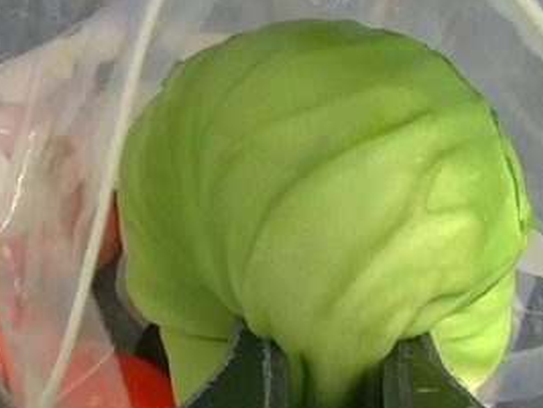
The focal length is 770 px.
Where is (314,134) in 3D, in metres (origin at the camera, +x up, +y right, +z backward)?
(0.010, 0.006, -0.112)

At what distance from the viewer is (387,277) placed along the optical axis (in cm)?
10.7

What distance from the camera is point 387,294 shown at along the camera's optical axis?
10.7cm

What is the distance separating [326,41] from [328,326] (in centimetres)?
4.6

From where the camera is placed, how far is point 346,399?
0.309 feet

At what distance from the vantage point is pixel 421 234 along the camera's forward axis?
0.356 feet

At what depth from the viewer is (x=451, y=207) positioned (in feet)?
0.37

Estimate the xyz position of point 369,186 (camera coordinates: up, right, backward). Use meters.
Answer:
(0.002, 0.014, -0.108)

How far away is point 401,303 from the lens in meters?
0.11

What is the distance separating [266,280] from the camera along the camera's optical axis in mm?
110

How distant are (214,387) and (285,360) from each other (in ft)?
0.05

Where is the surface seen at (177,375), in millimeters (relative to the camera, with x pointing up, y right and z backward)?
(-33, -18, -150)

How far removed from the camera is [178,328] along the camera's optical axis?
144 mm

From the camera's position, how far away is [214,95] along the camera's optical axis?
123 mm

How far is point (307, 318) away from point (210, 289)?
3.1 cm

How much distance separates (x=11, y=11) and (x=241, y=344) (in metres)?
0.26
